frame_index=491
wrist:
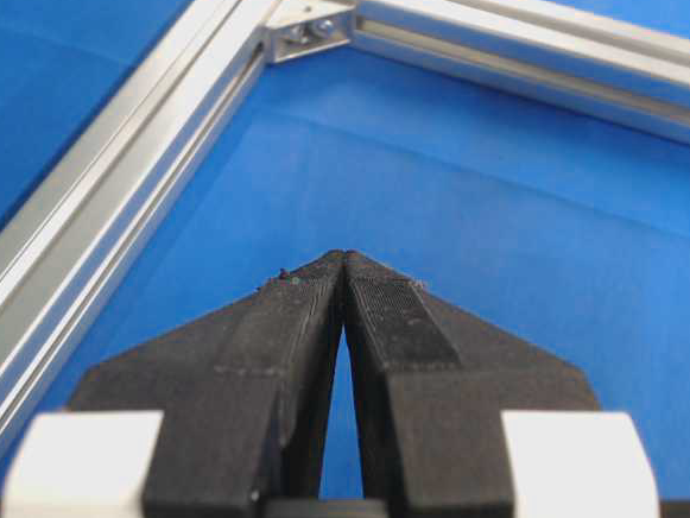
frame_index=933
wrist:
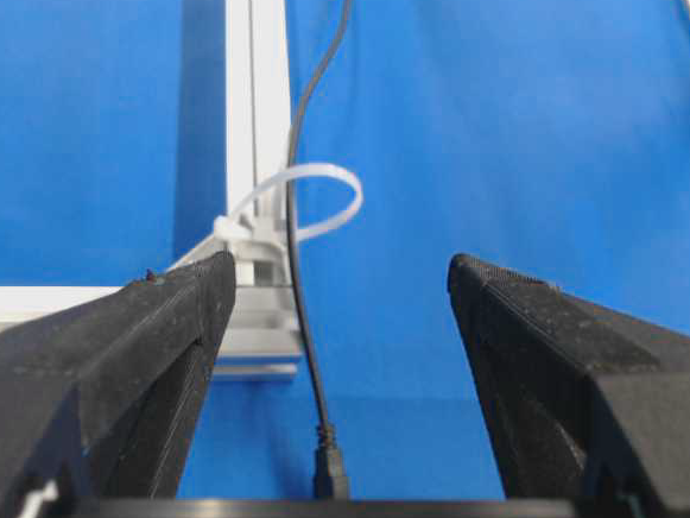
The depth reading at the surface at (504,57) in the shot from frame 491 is 309 mm.
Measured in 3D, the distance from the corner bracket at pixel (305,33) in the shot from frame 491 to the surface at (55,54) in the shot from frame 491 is 107 mm.
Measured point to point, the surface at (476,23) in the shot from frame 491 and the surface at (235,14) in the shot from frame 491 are 97 mm apart.
